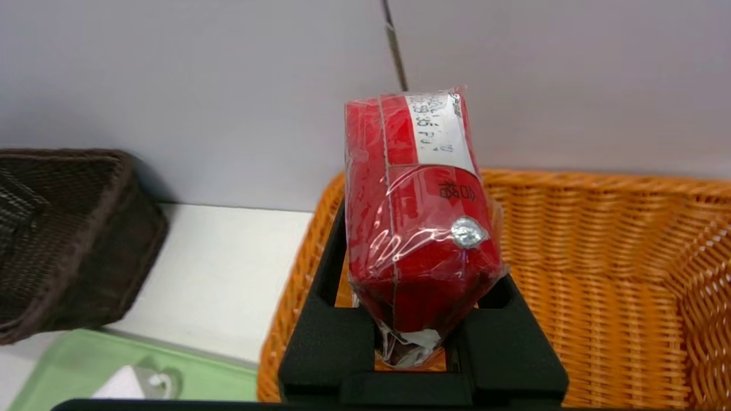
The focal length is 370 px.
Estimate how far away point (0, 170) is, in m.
0.468
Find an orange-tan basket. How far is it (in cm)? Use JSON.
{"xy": [618, 241], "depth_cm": 27.3}
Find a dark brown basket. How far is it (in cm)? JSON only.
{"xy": [84, 260], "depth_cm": 32.4}
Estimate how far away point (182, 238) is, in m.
0.438
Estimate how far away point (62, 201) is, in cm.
50.3
